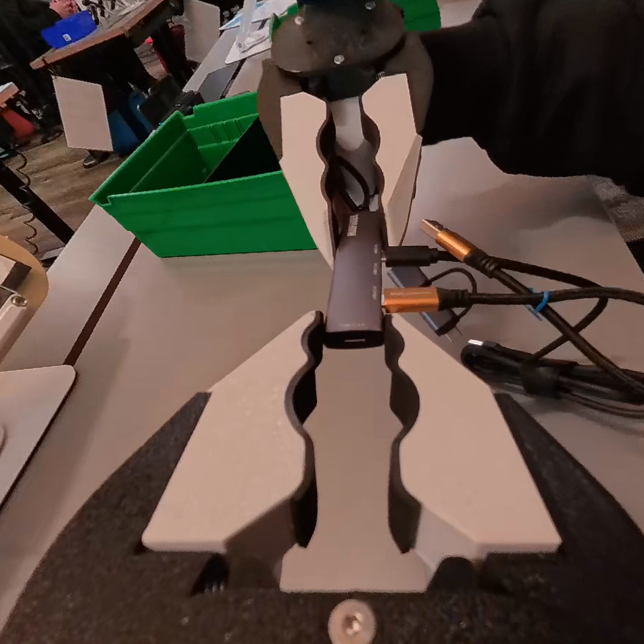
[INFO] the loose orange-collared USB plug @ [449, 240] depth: 17.1 cm
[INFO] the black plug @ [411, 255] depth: 17.7 cm
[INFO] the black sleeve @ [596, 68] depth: 26.2 cm
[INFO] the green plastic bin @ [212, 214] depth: 46.5 cm
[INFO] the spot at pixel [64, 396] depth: 44.4 cm
